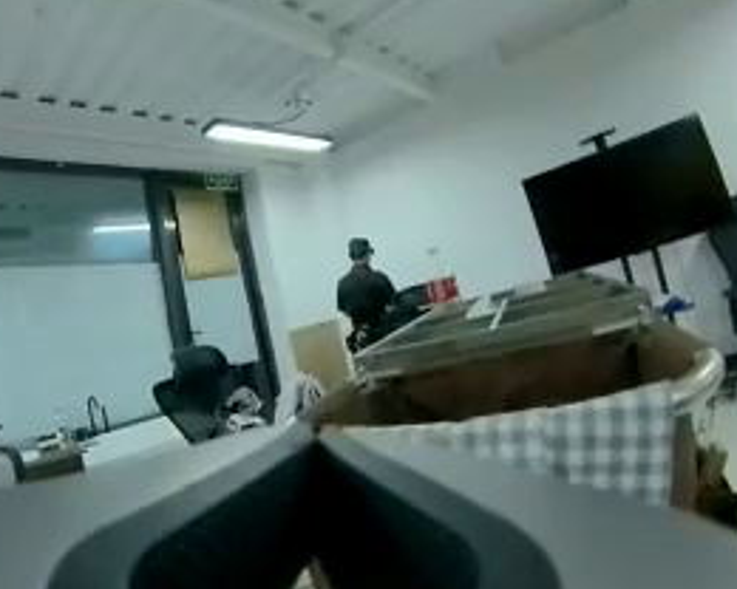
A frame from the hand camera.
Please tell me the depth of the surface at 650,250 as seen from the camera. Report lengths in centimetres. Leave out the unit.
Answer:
252.0
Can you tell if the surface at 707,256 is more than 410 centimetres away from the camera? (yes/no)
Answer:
no
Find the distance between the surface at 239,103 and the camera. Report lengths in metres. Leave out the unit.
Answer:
3.169
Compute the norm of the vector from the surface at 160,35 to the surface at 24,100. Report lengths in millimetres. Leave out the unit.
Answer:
1190
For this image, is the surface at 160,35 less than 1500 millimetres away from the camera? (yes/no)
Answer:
no
